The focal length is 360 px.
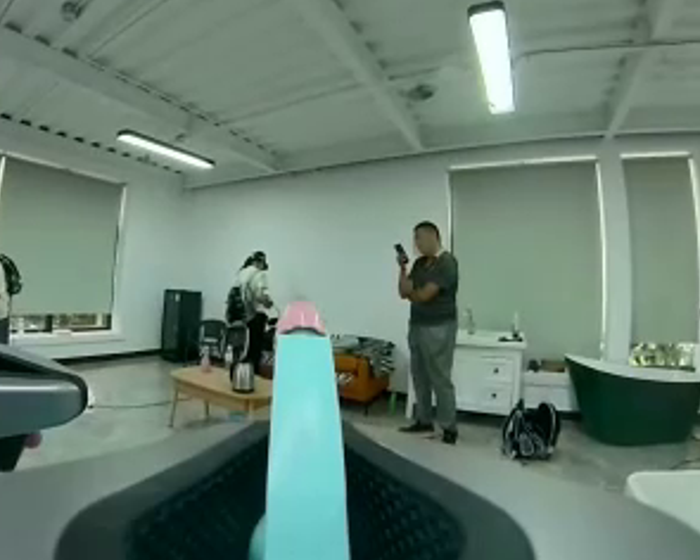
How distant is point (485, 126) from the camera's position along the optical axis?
11.362 ft

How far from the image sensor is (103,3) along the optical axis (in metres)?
1.558

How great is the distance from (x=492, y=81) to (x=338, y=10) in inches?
42.82

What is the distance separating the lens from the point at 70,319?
4052mm

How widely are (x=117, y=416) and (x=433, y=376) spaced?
8.729 ft

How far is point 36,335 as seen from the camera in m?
3.556

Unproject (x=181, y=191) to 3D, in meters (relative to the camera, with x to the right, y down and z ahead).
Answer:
(-2.741, -1.449, 5.353)

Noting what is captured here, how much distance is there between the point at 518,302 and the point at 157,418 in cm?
359.7

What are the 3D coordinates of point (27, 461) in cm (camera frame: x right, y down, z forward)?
(-200.5, 121.1, 163.9)

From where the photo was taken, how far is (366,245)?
13.689ft

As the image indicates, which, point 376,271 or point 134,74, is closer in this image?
point 134,74

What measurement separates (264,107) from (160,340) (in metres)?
3.968

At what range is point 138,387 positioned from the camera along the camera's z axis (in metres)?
3.452

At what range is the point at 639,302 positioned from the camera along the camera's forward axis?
3.054 meters

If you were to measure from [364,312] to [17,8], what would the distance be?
4172mm

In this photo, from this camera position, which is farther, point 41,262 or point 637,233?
point 41,262

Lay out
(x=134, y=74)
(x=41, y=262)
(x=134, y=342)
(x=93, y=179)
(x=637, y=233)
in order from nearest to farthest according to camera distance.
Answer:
(x=134, y=74), (x=637, y=233), (x=41, y=262), (x=93, y=179), (x=134, y=342)

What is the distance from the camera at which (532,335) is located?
11.526 ft

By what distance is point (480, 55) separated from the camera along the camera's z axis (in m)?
1.846

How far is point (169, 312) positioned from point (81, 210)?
76.63 inches

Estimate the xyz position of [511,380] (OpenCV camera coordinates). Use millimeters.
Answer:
(1405, 879, 3000)

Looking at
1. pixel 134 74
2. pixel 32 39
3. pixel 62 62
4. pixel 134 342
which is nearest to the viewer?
pixel 32 39

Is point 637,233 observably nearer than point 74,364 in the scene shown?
Yes
